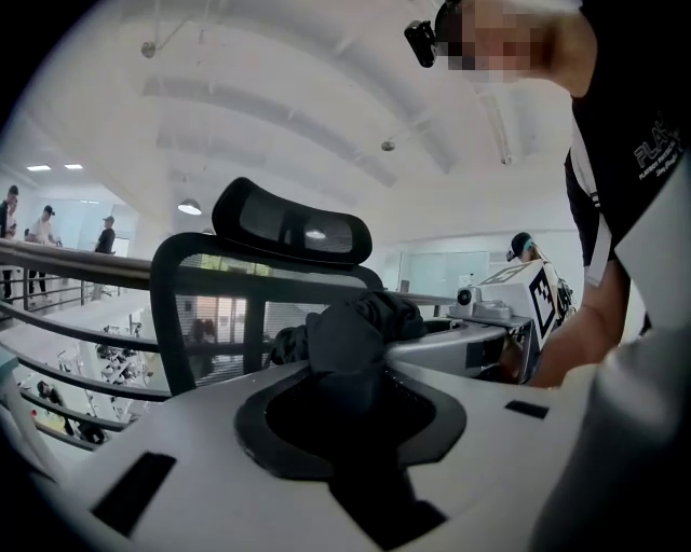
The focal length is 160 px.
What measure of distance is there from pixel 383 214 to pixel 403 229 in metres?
0.773

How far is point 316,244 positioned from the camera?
376 millimetres

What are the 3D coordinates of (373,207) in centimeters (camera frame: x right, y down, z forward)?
(76.8, -197.1, 444.6)

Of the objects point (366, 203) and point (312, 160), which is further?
point (366, 203)

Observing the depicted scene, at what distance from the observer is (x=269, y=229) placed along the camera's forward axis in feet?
1.007

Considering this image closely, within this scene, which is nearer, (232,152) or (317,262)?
(317,262)

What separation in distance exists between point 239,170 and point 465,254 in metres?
6.459

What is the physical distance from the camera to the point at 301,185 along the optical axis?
4.034 meters

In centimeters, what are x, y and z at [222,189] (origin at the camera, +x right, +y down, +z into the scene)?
(-354.7, -251.0, 371.9)

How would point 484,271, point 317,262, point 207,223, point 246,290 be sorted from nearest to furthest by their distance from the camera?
point 246,290, point 317,262, point 484,271, point 207,223

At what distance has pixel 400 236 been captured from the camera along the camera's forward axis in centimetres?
384.5

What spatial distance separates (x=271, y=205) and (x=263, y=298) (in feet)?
0.649

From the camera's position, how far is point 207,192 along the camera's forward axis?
3.688m

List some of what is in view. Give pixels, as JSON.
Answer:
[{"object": "bag", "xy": [351, 322]}]

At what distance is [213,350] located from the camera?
0.759 ft

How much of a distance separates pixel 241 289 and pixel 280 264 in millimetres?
91

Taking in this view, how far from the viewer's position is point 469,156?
7.528 ft

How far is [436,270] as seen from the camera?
4.676 meters
